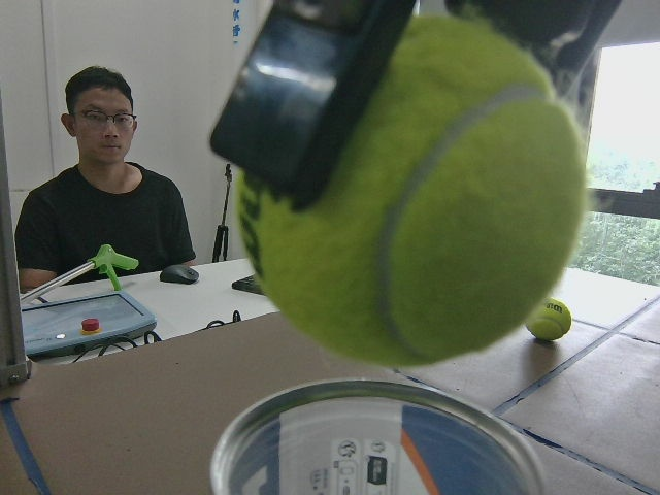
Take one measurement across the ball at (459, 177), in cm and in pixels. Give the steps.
Actual size ≈ 10.8 cm
Edges: (297, 328), (552, 93)
Apparent size = sqrt((552 - 297)^2 + (328 - 93)^2) = 347 px
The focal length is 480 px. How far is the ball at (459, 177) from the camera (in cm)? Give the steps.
Distance from the camera = focal length * actual size / apparent size = 480 * 10.8 / 347 = 14.9 cm
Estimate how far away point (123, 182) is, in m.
1.35
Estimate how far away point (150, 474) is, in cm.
40.9
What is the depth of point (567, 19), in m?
0.15
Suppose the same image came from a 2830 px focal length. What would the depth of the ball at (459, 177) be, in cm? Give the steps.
Distance from the camera = focal length * actual size / apparent size = 2830 * 10.8 / 347 = 88.1 cm
